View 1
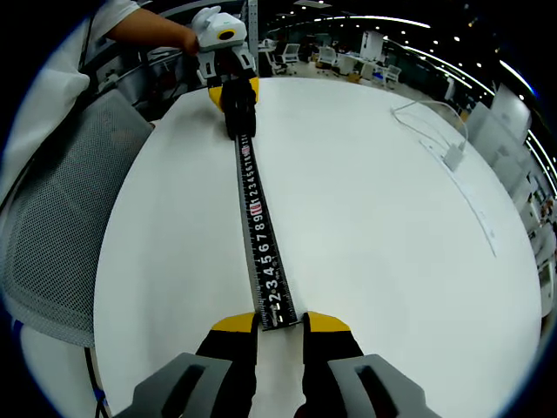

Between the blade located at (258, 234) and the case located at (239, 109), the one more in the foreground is the blade.
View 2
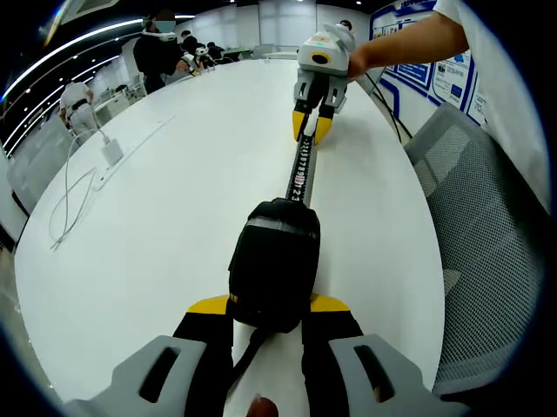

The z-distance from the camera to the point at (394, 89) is 2056 mm.
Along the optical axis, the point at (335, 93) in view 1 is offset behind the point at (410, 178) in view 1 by 165 mm.
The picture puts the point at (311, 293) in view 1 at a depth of 136 mm.
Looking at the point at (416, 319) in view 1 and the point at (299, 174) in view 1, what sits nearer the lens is the point at (416, 319) in view 1.
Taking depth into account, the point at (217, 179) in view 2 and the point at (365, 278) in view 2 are 215 mm apart.
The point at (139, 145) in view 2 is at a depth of 329 mm.
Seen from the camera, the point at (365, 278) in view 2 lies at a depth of 153 mm.
